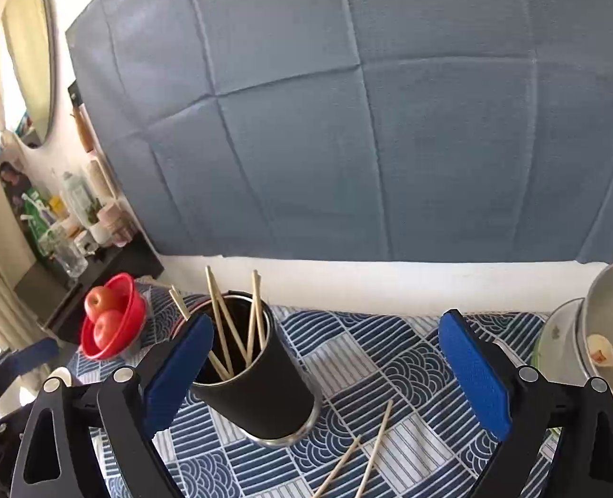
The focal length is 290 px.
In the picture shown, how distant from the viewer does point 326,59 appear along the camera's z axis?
290mm

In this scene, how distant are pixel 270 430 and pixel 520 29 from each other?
1.688ft

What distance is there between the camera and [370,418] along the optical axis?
29.4 cm

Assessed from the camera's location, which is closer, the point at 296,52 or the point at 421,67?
the point at 421,67

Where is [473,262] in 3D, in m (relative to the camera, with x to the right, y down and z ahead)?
(0.266, 0.024, 0.413)

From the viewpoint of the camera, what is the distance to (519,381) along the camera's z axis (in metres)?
0.061

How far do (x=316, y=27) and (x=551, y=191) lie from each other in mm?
373

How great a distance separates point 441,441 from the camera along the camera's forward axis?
9.60 inches

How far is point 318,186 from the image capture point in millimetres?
414

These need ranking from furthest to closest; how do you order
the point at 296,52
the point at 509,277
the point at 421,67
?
the point at 509,277 → the point at 296,52 → the point at 421,67

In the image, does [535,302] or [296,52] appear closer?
[296,52]

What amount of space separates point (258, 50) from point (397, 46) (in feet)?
0.566

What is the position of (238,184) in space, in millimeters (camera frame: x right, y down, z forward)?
(-111, -104, 459)

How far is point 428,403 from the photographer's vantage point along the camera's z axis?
0.285 meters

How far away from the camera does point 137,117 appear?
0.431 m

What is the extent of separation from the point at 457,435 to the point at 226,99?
51.6 centimetres

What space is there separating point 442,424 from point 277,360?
8.12 inches

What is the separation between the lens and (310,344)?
0.396 meters

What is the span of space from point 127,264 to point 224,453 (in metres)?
0.532

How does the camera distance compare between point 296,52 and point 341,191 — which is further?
point 341,191

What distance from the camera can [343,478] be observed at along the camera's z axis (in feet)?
0.797

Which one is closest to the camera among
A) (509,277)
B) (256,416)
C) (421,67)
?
(256,416)

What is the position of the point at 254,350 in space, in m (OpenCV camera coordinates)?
(-0.050, 0.097, 0.264)
